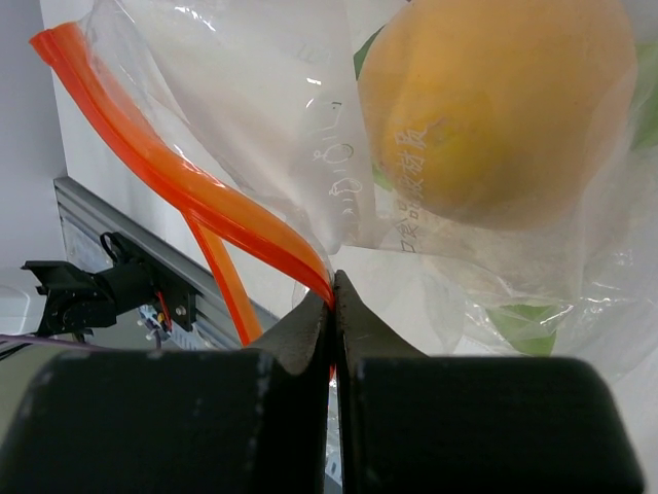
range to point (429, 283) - 300 millimeters
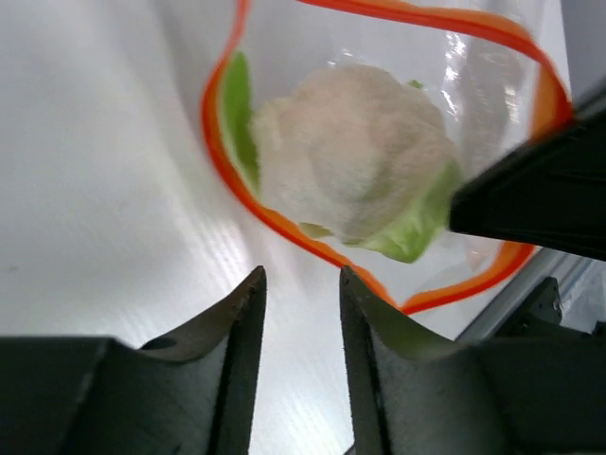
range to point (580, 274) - 511 millimeters
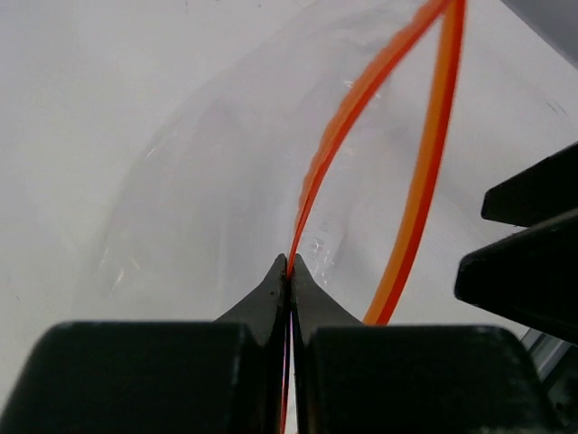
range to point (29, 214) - 307 millimeters
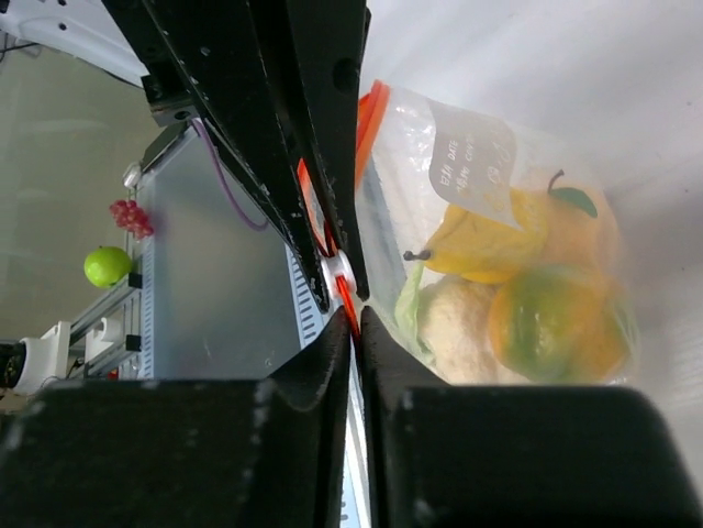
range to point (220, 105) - 115 millimeters
